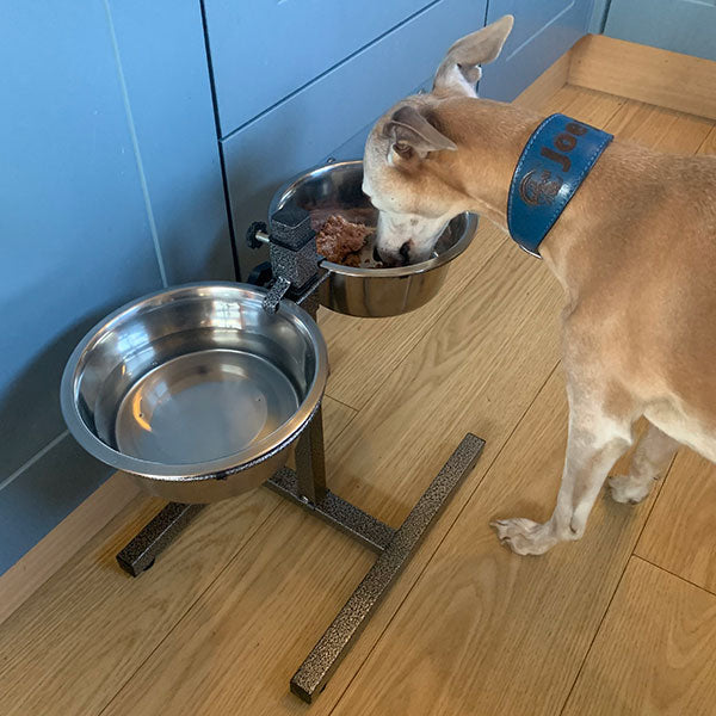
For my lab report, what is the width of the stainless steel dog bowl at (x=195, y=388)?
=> About 26.2 centimeters
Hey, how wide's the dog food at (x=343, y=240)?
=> About 5.4 centimeters
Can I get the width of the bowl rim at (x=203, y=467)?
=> About 23.1 centimeters
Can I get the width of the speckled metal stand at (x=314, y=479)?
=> About 38.2 centimeters
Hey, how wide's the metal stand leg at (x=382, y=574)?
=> About 2.5 centimeters
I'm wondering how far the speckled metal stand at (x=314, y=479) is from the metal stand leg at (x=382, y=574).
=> About 12.2 centimeters
